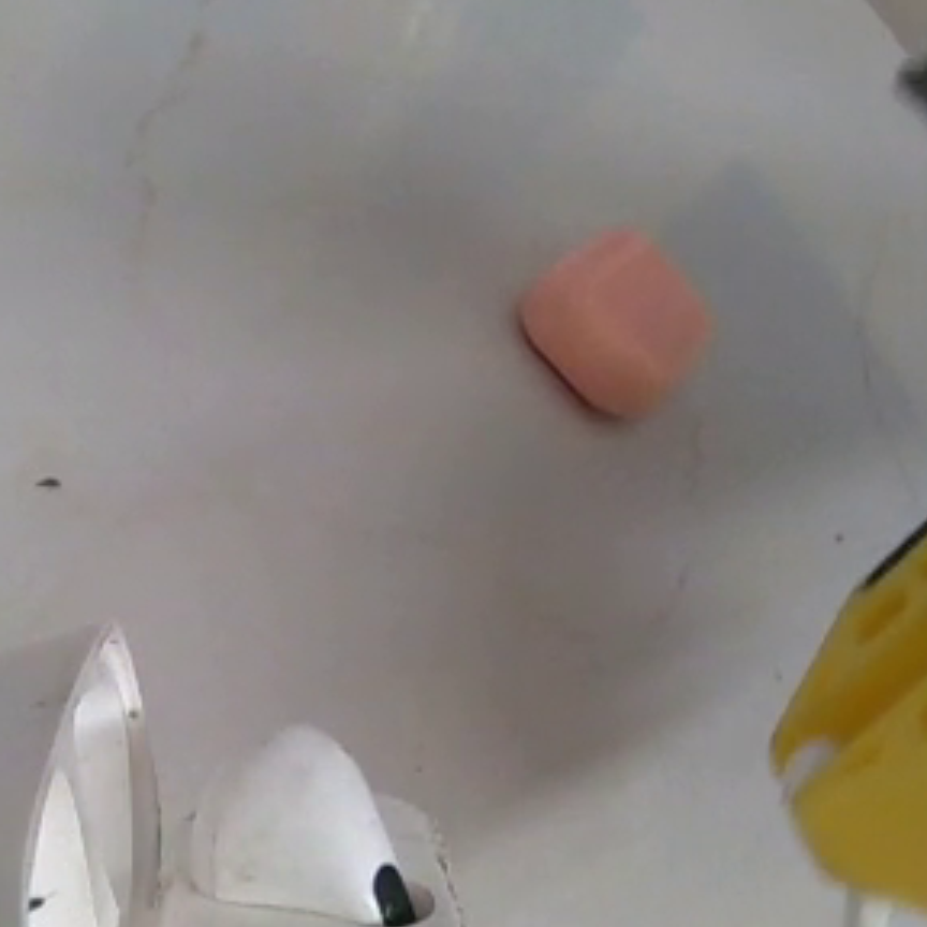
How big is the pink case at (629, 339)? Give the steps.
Real span: about 4.3 cm
Opposite edges: (561, 261), (674, 390)
Span in the image = sqrt((674 - 561)^2 + (390 - 261)^2) = 171 px
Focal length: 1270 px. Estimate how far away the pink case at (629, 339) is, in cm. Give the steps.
Depth = focal length * real span / span in the image = 1270 * 4.3 / 171 = 31.9 cm
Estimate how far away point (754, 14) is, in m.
0.558
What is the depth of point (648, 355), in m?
0.317
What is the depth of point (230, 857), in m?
0.077
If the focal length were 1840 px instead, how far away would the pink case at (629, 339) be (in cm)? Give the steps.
Depth = focal length * real span / span in the image = 1840 * 4.3 / 171 = 46.3 cm
